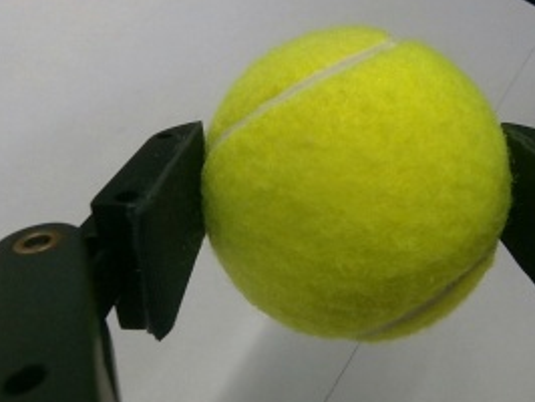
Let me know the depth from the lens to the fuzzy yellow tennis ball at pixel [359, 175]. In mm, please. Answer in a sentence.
The estimated depth of the fuzzy yellow tennis ball at pixel [359, 175] from the camera is 79 millimetres.
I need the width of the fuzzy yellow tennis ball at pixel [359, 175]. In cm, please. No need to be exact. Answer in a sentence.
The physical width of the fuzzy yellow tennis ball at pixel [359, 175] comes out to 7 centimetres.
